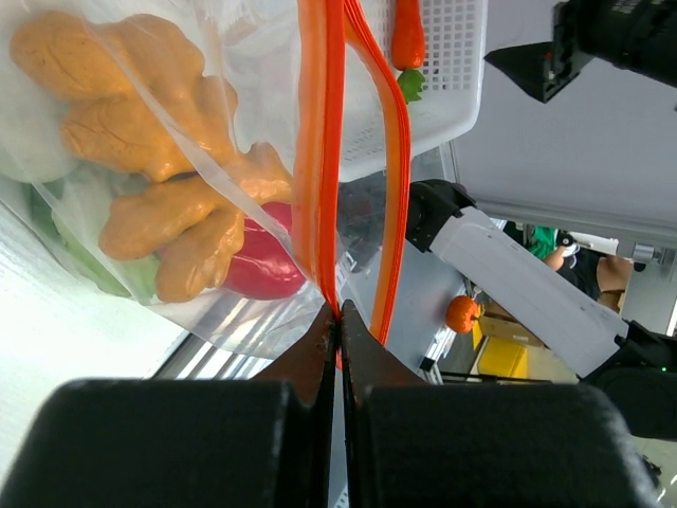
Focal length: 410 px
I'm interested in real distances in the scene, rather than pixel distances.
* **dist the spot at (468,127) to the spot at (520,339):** 377.0 centimeters
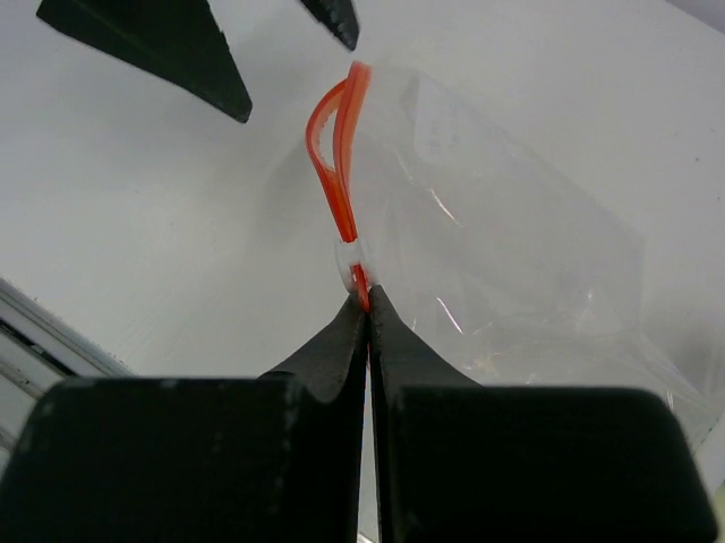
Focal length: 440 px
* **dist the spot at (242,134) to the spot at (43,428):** 40.8 centimeters
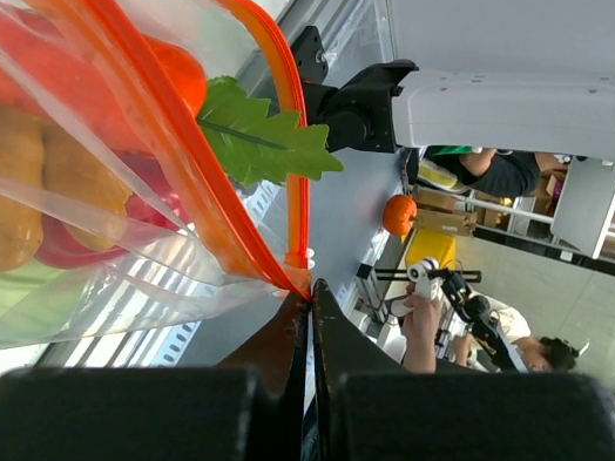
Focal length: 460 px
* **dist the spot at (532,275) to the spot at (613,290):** 65.1 centimeters
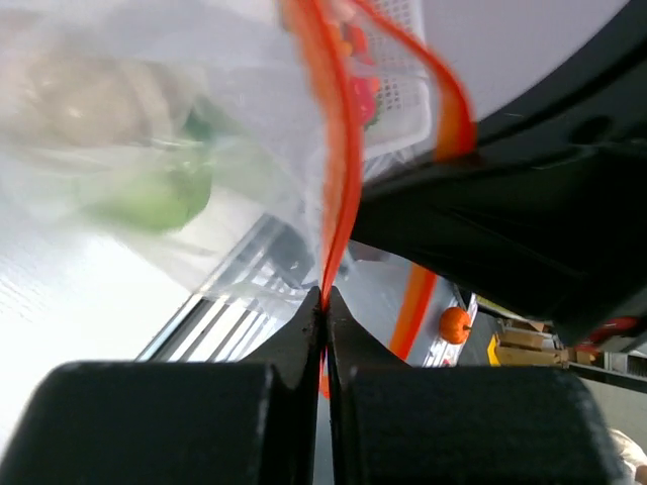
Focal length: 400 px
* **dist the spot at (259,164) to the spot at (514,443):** 44.8 centimeters
